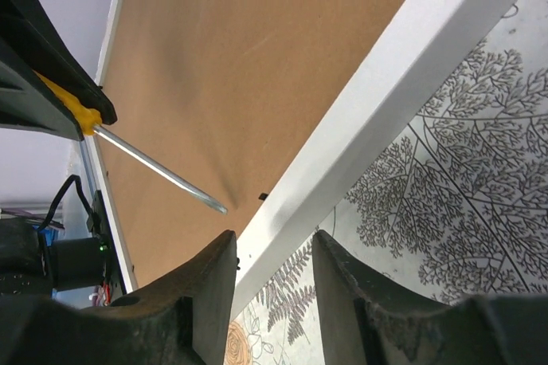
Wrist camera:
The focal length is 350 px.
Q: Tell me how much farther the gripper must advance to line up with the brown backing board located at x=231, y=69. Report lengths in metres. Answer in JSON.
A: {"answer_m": 0.101}
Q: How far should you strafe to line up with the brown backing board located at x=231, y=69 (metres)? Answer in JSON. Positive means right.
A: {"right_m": -0.025}
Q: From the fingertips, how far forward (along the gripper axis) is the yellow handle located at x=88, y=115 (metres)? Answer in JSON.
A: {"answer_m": 0.078}
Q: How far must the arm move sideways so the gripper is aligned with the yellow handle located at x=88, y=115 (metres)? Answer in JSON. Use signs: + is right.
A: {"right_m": -0.106}
